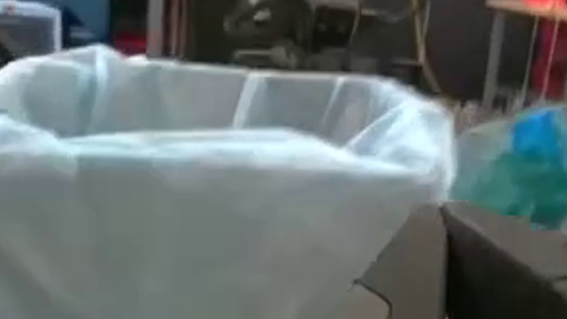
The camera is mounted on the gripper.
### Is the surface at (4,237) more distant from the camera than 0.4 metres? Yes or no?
no

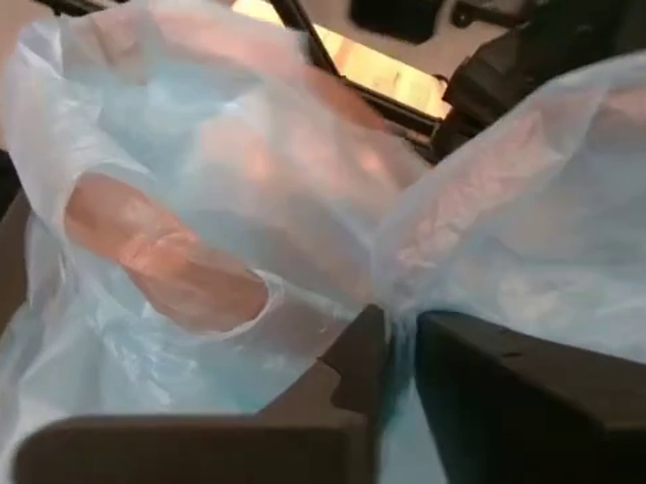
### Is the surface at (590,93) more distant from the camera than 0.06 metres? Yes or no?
yes

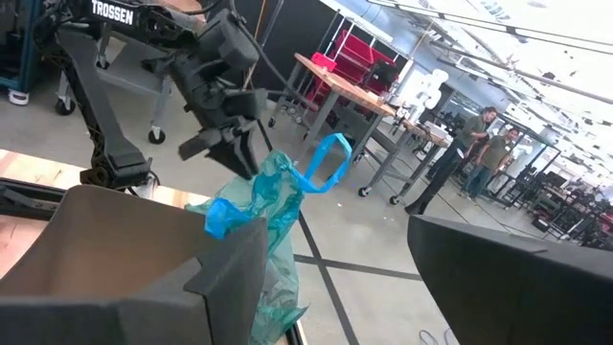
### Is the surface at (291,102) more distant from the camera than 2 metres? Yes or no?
yes

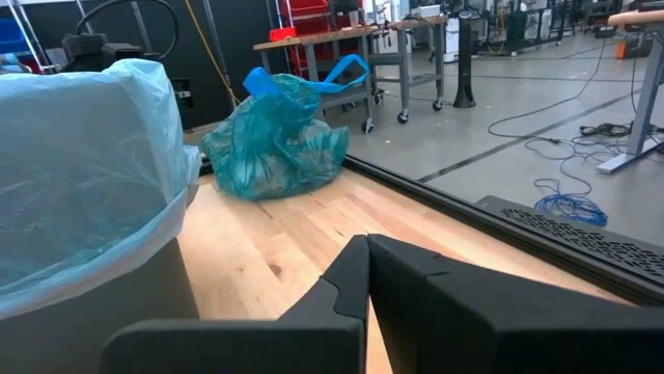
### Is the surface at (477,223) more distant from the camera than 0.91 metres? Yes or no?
no

